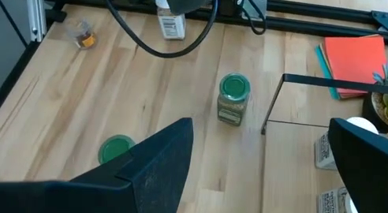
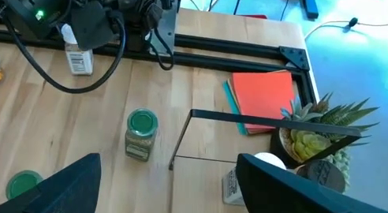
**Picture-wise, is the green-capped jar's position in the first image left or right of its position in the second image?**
Right

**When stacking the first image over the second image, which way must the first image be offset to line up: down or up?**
Down

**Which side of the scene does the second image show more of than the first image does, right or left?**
Right

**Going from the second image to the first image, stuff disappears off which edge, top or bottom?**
Top

